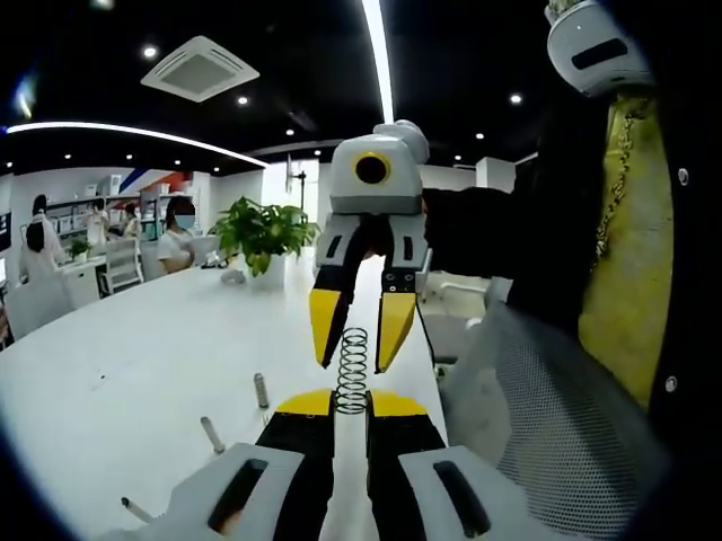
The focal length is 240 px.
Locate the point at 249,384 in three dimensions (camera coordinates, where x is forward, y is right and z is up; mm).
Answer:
(331, -167, -165)

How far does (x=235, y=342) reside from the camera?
1.500 ft

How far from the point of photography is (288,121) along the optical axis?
346.6 centimetres

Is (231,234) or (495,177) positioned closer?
(231,234)

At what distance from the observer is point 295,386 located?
13.54 inches

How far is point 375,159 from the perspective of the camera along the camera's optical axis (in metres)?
0.159

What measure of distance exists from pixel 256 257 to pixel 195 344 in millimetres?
385

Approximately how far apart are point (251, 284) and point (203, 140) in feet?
15.597

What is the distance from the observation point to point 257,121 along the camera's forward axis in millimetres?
3299

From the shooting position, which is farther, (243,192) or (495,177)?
(243,192)

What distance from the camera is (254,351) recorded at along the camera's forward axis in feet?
1.413

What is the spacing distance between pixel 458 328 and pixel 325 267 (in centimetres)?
113.7

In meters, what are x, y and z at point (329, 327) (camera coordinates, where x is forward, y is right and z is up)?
(0.139, -0.014, -0.027)

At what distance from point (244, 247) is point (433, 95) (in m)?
3.288

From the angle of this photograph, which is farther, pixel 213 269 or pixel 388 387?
pixel 213 269

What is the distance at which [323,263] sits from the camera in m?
0.172

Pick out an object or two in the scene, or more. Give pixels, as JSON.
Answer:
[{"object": "spring", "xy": [352, 365]}]

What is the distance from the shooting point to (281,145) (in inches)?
176.87
